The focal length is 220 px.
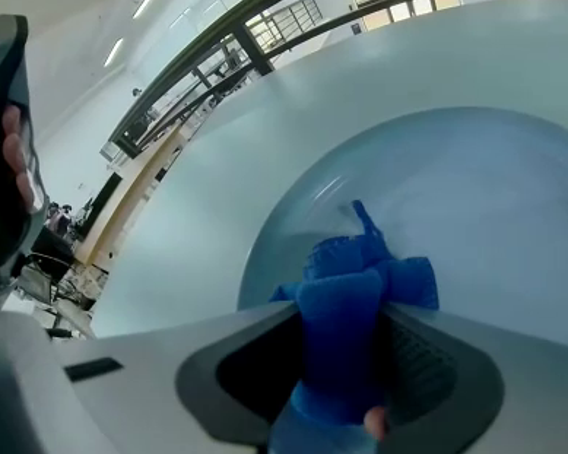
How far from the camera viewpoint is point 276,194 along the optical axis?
241 millimetres

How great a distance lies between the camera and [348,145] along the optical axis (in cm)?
16.9

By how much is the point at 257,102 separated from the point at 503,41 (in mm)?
508

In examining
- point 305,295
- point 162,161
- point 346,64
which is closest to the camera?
point 305,295

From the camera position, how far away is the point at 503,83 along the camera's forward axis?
0.400 feet

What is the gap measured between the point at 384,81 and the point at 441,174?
0.664ft

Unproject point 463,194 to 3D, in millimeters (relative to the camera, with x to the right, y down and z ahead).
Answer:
(122, -18, 115)

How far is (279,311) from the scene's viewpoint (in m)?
0.092

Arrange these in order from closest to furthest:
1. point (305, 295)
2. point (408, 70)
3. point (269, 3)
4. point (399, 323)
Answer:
point (399, 323), point (305, 295), point (408, 70), point (269, 3)

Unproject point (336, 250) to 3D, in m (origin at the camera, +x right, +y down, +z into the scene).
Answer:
(0.025, 0.012, 0.105)

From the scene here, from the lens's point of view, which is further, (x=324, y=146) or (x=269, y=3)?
(x=269, y=3)

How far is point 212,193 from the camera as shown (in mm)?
337

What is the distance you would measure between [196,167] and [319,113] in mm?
290

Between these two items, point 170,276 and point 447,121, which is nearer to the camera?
point 447,121

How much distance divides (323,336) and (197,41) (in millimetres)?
1118

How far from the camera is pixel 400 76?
0.737 feet

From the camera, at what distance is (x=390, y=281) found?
99 mm

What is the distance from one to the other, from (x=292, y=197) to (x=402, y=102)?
0.173 metres

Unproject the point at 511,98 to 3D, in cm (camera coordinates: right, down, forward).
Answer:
(21.5, -11.8, 11.2)

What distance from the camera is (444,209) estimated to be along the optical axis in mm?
121

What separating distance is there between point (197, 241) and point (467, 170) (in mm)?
302

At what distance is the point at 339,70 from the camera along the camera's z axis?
34.0cm

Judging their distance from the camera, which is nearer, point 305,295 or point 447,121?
point 305,295
